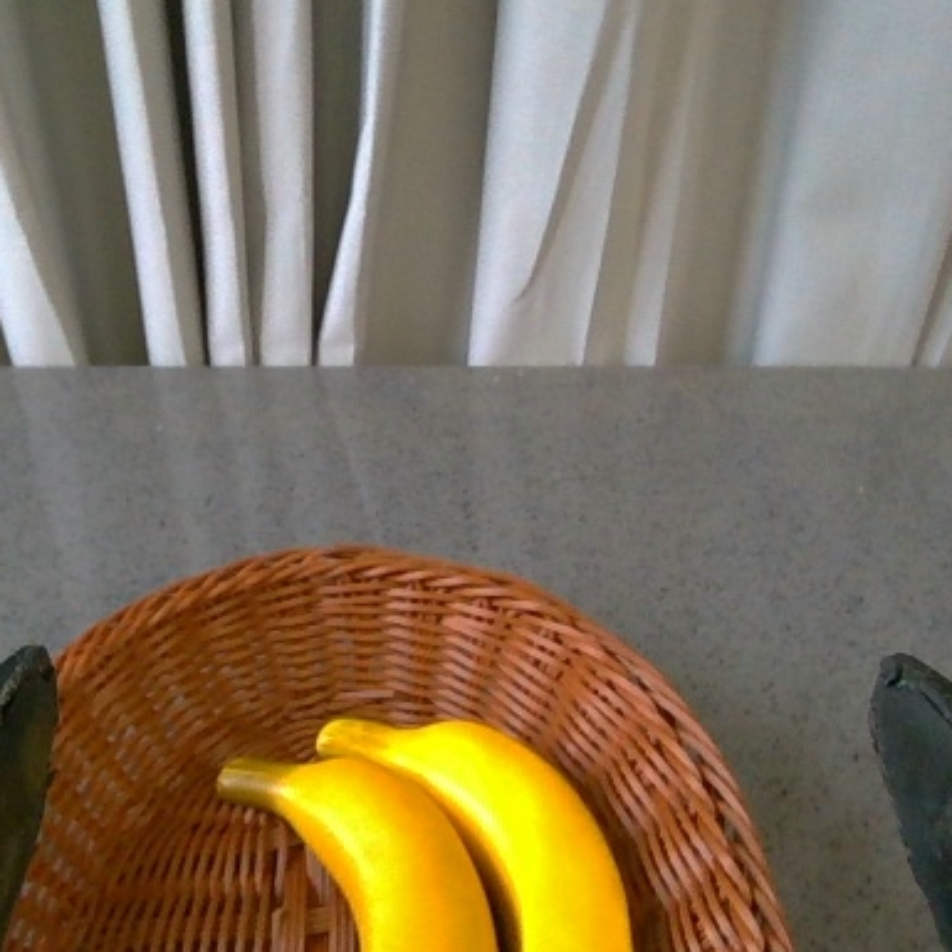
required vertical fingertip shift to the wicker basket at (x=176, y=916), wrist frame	21.8 centimetres down
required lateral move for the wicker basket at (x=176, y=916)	left
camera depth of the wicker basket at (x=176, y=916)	31.7 centimetres
